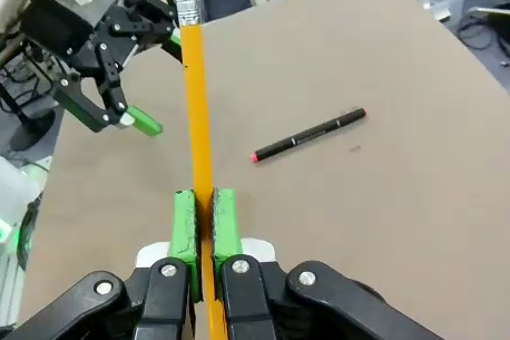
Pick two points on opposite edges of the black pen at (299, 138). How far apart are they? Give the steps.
True span ≈ 13.1 cm
Endpoints: (252, 158), (366, 111)
Apparent span = √((366 − 252)² + (158 − 111)²) = 123 px
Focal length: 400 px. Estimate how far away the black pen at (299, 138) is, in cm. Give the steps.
Depth = focal length × true span / apparent span = 400 × 13.1 / 123 = 42.6 cm
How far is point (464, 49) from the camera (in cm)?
41.2
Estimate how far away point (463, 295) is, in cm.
24.4
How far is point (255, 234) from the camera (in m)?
0.363
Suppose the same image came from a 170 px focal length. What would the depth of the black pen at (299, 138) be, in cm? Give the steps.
Depth = focal length × true span / apparent span = 170 × 13.1 / 123 = 18.1 cm
